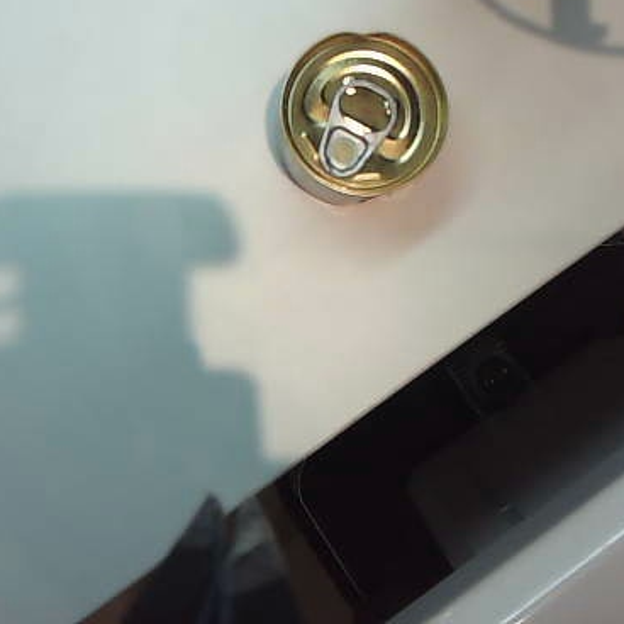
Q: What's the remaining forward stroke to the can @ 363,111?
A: about 17.0 centimeters
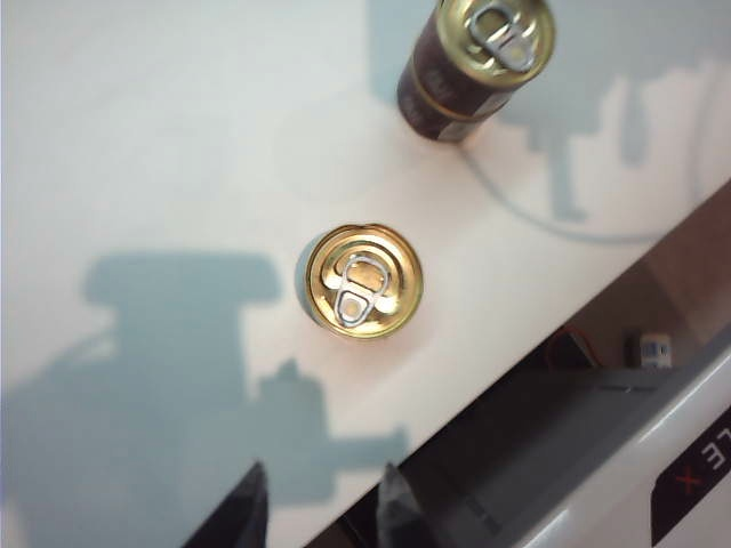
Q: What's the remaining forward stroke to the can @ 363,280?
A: about 13.9 centimeters
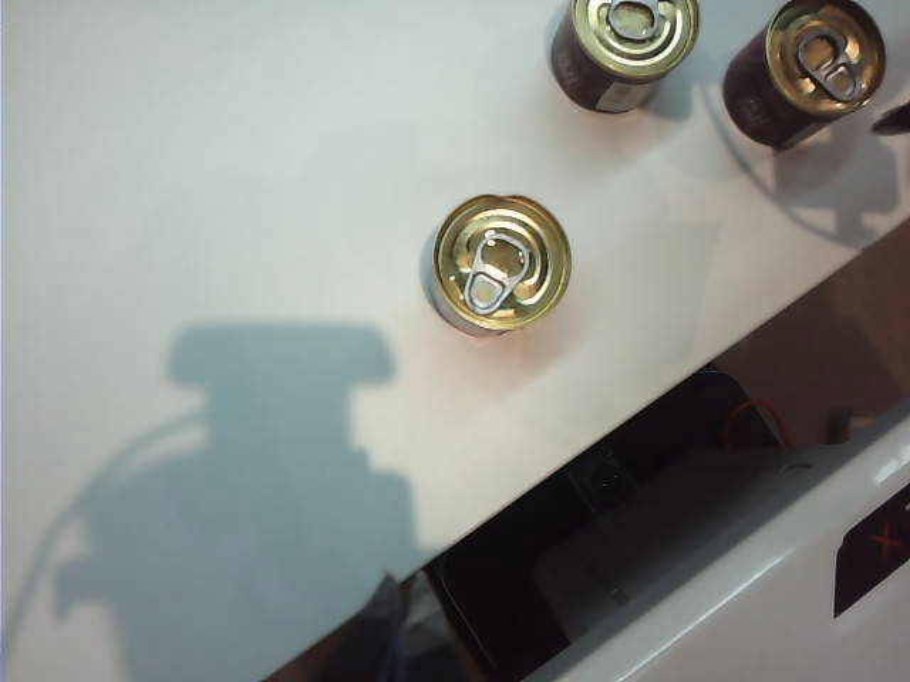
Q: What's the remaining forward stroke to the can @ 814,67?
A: about 23.0 centimeters
